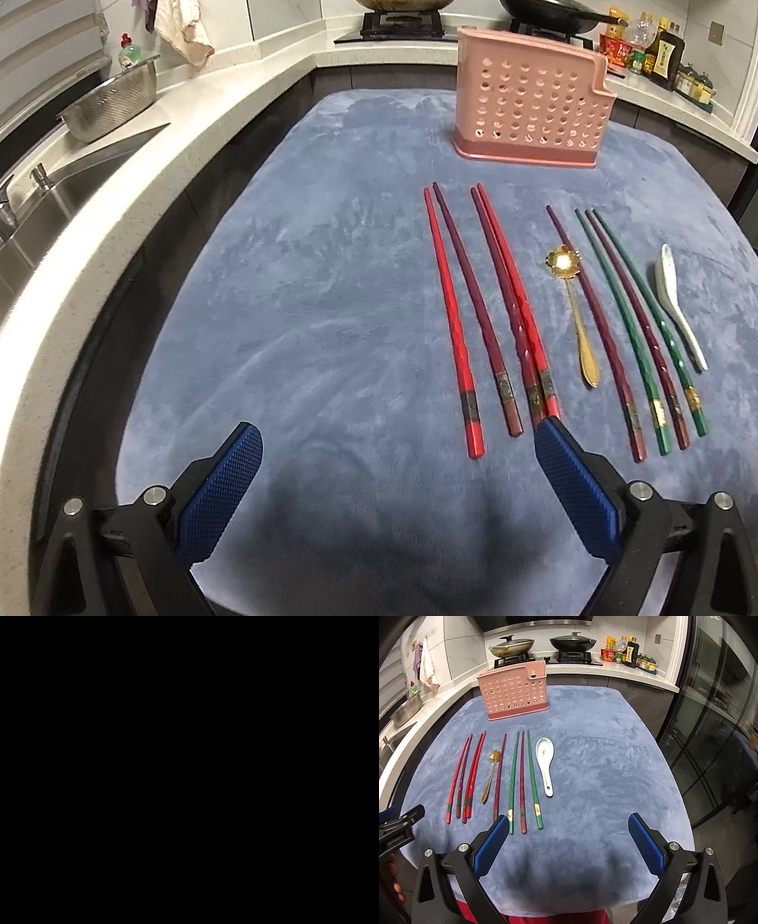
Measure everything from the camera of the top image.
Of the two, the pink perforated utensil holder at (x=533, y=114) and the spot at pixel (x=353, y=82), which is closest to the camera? It's the pink perforated utensil holder at (x=533, y=114).
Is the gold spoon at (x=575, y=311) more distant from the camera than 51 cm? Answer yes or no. No
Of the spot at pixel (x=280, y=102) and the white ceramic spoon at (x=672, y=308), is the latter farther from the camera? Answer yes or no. No
